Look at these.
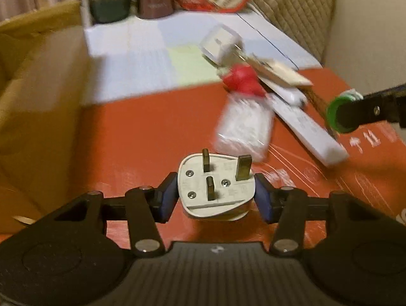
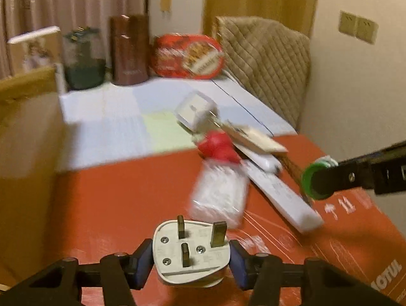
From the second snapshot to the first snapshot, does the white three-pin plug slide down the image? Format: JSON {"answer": "no"}
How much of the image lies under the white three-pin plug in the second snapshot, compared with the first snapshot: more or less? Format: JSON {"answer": "less"}
